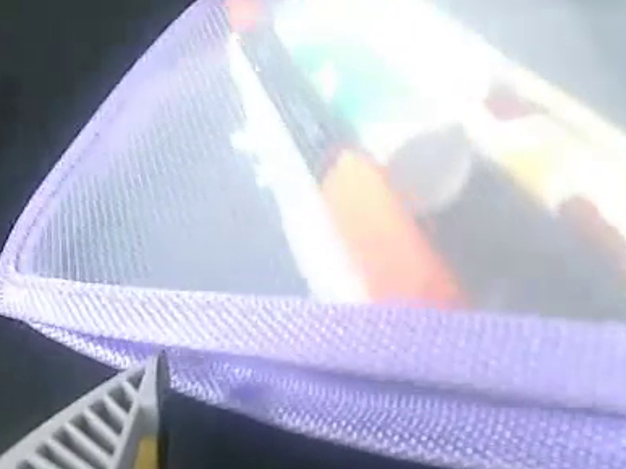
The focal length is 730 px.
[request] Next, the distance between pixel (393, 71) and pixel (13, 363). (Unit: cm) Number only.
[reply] 13.6
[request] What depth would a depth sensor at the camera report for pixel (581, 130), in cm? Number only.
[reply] 18.8
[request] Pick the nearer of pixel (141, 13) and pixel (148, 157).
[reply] pixel (148, 157)
